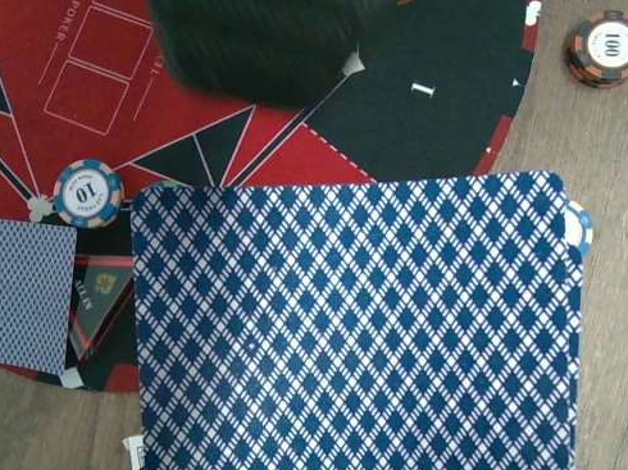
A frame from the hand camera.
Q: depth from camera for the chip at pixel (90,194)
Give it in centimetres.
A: About 28.6 cm
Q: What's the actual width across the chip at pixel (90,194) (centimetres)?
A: About 4.1 cm
